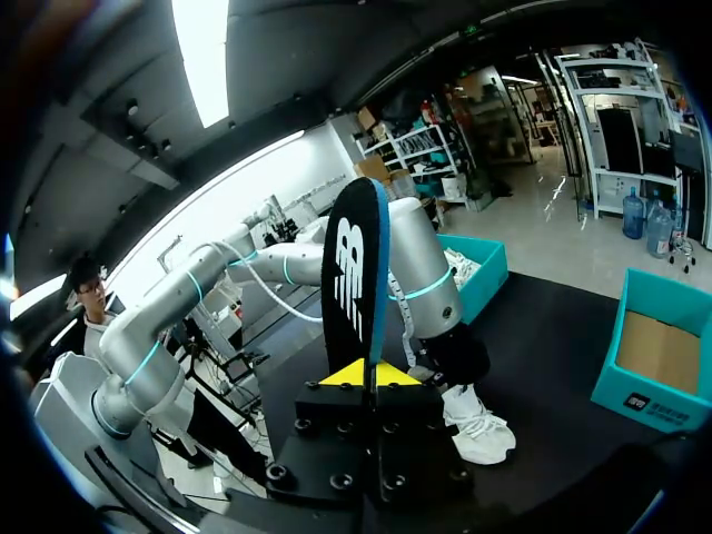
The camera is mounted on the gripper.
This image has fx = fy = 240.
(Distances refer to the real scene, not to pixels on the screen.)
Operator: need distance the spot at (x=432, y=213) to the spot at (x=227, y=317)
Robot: 2.418 m.
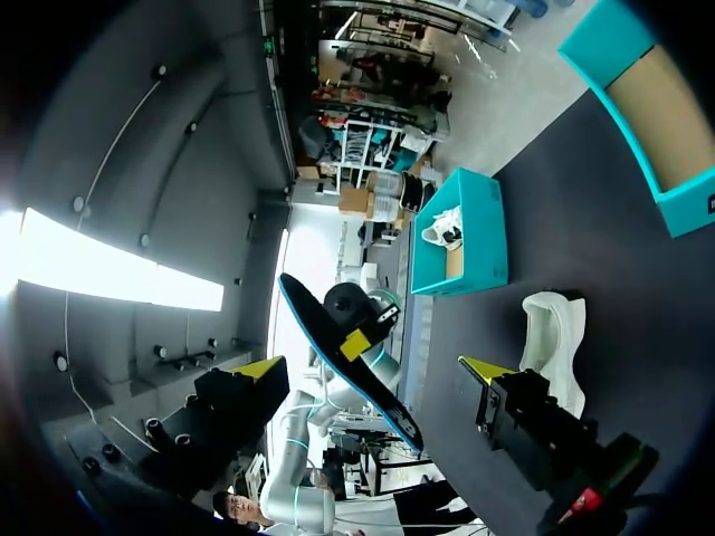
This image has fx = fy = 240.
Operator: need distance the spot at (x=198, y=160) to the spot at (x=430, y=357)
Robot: 3.579 m.
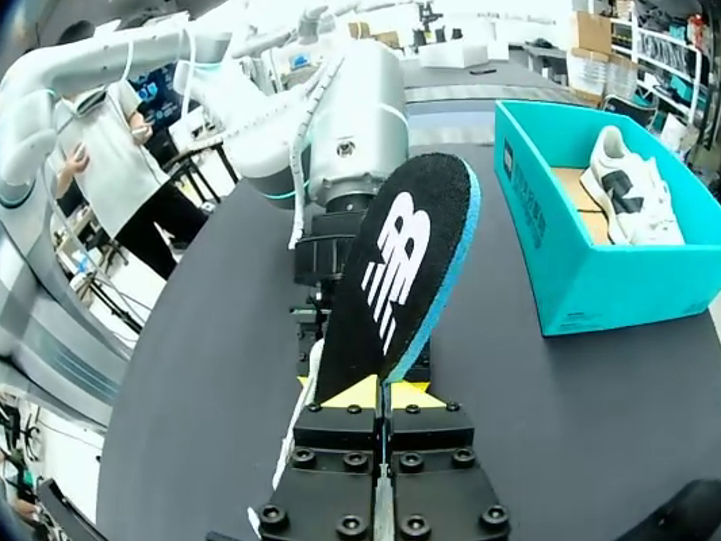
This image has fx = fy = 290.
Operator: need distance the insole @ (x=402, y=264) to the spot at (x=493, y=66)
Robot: 1.813 m.
